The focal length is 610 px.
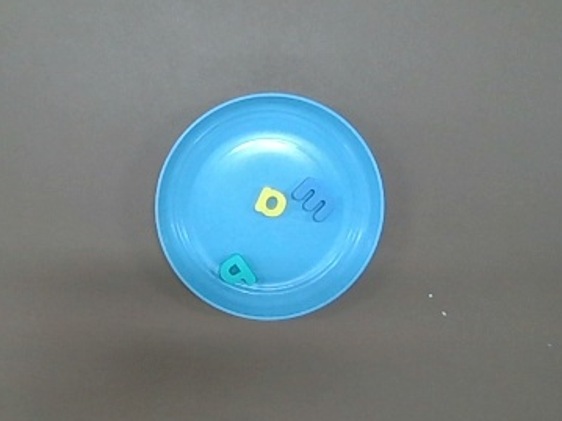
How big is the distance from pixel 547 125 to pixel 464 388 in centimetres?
25.4

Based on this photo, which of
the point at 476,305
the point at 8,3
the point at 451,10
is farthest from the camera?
the point at 476,305

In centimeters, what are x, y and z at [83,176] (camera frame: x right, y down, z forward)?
(-17.7, -3.1, 52.9)

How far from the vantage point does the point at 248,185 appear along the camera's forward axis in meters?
0.54

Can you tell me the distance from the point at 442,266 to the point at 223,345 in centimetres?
21.5

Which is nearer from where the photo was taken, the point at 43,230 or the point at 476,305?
the point at 43,230

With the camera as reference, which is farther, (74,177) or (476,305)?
(476,305)

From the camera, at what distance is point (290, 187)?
54.5cm

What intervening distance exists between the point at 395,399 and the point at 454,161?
0.753ft

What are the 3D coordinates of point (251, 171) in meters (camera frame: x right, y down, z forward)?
(-0.027, -0.034, 0.540)

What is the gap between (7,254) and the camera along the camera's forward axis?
53.0 cm

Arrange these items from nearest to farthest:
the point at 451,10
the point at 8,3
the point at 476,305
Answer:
1. the point at 8,3
2. the point at 451,10
3. the point at 476,305

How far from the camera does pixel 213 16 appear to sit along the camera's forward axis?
52.6cm

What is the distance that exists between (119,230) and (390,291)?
0.837ft

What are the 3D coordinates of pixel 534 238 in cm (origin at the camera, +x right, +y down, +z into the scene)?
(23.0, 2.7, 58.2)

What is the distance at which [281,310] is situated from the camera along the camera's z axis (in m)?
0.54

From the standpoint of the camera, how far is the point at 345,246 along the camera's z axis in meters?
0.55

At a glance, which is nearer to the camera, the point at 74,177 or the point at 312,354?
the point at 74,177

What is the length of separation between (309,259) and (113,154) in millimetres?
199

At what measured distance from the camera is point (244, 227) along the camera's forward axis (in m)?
0.55

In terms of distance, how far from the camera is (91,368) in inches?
21.67

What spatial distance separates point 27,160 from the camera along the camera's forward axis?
522 millimetres

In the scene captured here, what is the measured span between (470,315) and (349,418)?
149 millimetres
